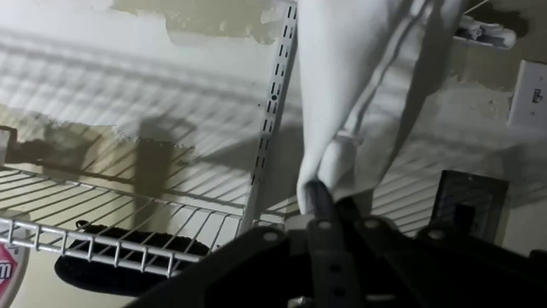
Query: At what distance from the camera does point (7,11) appear? (in millimeters)
Result: Around 664 mm.
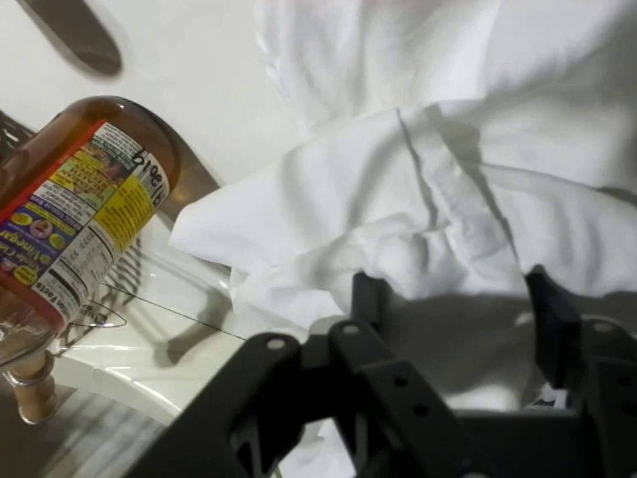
Query: At what distance from the camera does point (75,54) appear? (in millimeters)
Result: Around 273 mm.
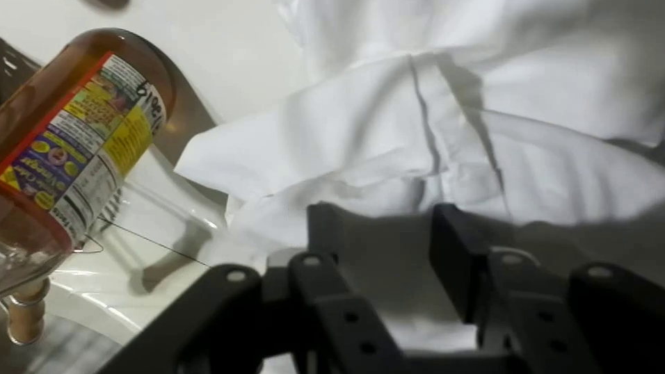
Query: At what distance from the camera does point (314,275) appear? (in millimeters)
Result: Around 121 mm.
